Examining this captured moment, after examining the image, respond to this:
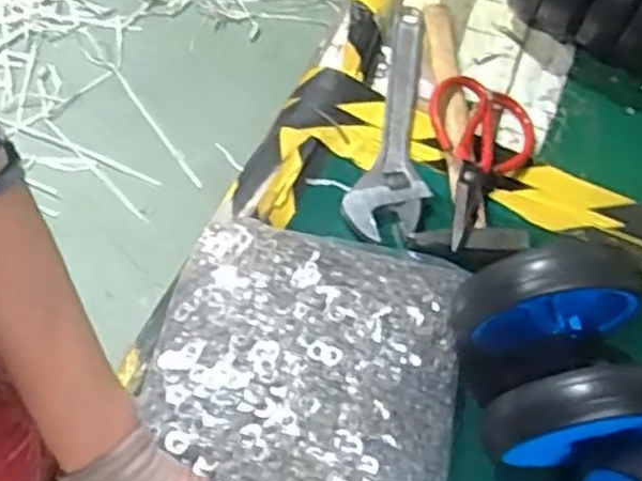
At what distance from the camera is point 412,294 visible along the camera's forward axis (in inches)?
23.47

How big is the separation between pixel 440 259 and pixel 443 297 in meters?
0.046

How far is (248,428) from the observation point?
513 mm

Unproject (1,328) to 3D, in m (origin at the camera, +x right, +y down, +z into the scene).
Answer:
(-0.179, 0.050, 0.416)

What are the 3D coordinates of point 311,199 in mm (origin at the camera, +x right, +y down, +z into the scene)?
(-8, -36, 677)

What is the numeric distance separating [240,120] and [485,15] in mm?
839

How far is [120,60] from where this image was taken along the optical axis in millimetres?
1608

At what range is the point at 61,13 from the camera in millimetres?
1663

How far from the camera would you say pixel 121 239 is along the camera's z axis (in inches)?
55.88

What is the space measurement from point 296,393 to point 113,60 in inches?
49.38

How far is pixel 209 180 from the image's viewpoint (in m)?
1.503

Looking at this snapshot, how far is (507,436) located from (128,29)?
1.400 meters

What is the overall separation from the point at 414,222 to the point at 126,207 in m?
0.917

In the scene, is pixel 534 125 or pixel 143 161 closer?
pixel 534 125

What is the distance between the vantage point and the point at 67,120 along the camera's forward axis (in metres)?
1.501

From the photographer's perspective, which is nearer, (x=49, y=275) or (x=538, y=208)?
(x=49, y=275)

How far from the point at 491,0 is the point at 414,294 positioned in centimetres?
38.6

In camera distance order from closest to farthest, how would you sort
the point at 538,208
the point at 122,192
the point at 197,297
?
the point at 197,297 < the point at 538,208 < the point at 122,192

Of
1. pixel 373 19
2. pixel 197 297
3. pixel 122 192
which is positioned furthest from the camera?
pixel 122 192

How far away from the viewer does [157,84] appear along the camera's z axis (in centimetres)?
160.4

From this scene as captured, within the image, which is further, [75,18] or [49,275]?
[75,18]

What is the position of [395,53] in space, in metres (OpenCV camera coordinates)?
(0.074, -0.187, 0.775)

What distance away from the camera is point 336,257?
613mm
